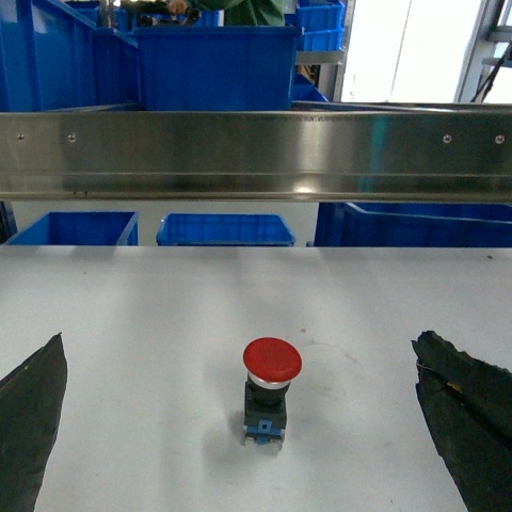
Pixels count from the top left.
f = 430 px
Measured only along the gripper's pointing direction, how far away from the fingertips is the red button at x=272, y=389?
For the fingertips to be even with the red button at x=272, y=389, the arm must advance 0.127 m.
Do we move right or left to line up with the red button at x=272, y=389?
For alignment with the red button at x=272, y=389, the direction of travel is right.
